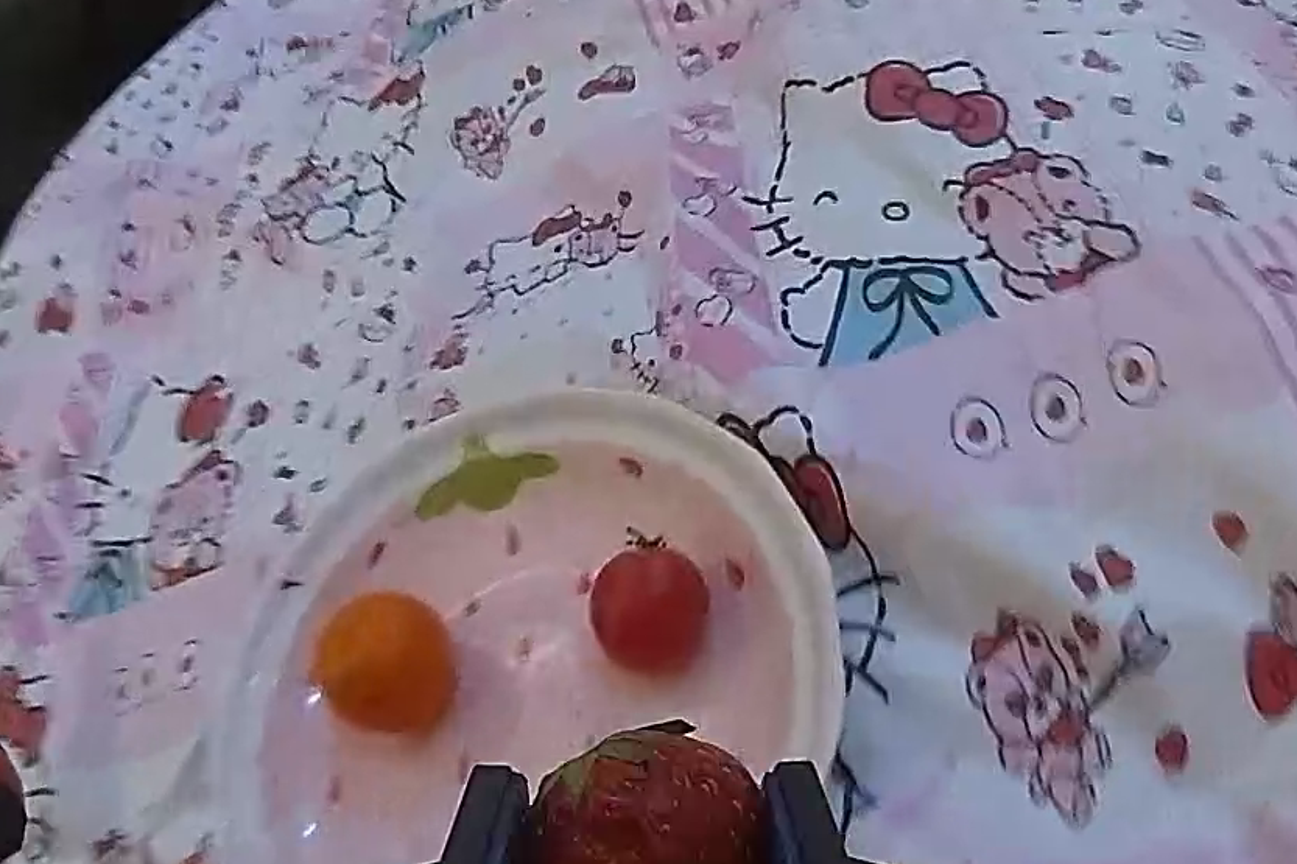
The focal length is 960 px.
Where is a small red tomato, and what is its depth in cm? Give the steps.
Location: (651, 592)
Endpoints: (605, 563), (695, 653)
Apparent span = sqrt((695 - 605)^2 + (653 - 563)^2) = 127 px
Actual span ≈ 3.4 cm
Distance = focal length * actual span / apparent span = 960 * 3.4 / 127 = 25.7 cm
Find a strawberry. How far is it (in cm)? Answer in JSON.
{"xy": [643, 860], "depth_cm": 10.7}
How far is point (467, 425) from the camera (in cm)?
30.6
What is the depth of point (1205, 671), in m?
0.19
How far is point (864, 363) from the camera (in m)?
0.26
